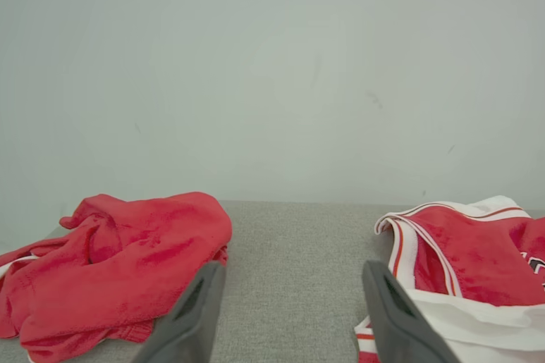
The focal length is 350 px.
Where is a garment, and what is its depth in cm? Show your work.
Location: (79, 290)
Edges: (16, 335), (216, 201)
Span in the image = sqrt((216 - 16)^2 + (335 - 201)^2) = 241 px
Physical span ≈ 16.4 cm
Distance = focal length * physical span / span in the image = 350 * 16.4 / 241 = 23.8 cm
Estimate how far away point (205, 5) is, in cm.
52.7
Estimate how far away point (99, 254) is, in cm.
27.9
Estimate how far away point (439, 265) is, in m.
0.28
